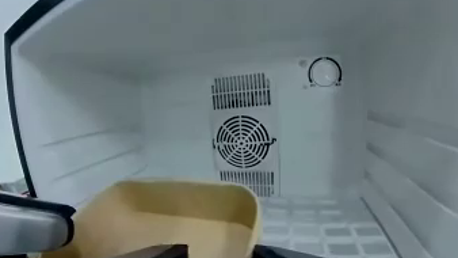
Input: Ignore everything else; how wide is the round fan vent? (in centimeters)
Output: Roughly 8.4 cm
